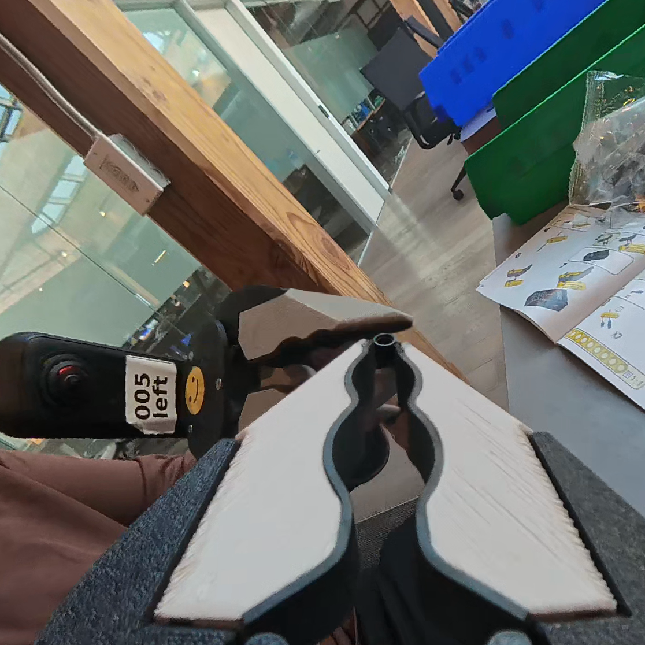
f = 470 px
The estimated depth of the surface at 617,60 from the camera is 41.3 cm.
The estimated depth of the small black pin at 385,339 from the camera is 14.2 cm.
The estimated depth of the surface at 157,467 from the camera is 48.1 cm.
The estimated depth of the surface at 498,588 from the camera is 5.8 cm.
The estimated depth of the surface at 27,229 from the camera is 352.7 cm.
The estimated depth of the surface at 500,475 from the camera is 7.9 cm.
